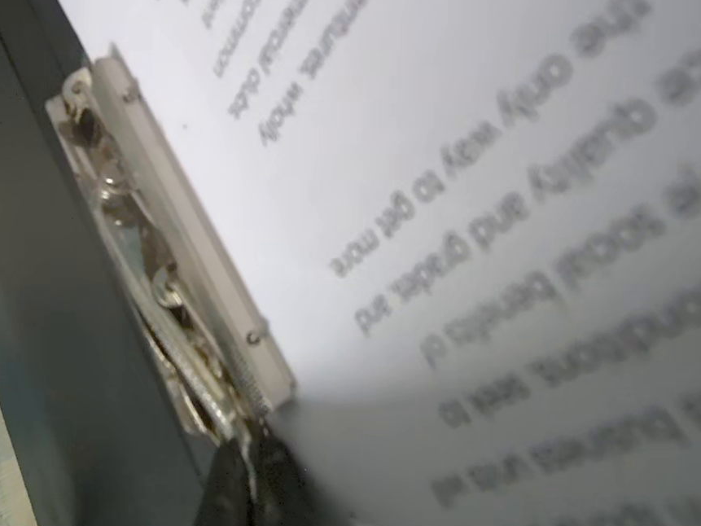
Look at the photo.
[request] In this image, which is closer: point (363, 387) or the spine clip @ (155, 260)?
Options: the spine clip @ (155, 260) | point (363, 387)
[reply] point (363, 387)
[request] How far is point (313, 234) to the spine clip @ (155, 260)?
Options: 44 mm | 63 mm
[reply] 44 mm
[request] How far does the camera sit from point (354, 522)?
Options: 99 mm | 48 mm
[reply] 99 mm
